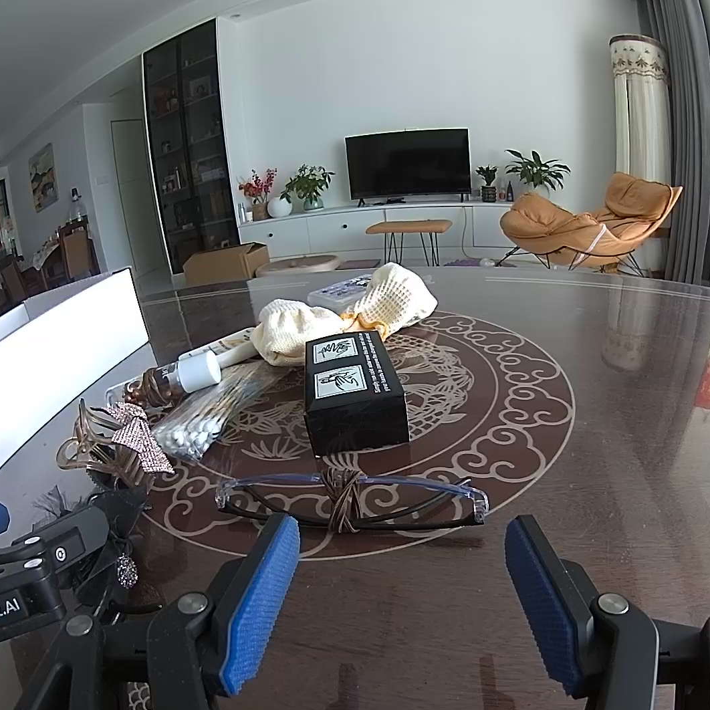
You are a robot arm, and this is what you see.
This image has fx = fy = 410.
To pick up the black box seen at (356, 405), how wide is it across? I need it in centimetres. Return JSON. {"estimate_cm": 5.7}
